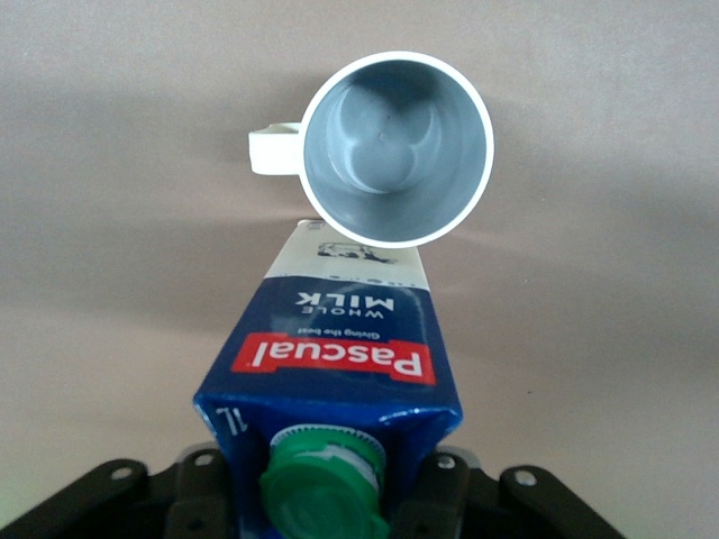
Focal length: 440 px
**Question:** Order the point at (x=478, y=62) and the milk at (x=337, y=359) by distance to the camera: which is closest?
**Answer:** milk at (x=337, y=359)

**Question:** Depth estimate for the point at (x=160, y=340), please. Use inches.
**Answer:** 12.9

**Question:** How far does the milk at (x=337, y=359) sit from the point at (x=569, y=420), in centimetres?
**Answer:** 30.6

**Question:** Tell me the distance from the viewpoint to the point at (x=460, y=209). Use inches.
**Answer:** 7.6

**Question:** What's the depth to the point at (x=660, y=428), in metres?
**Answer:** 0.358

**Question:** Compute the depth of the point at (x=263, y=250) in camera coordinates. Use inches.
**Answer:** 11.8

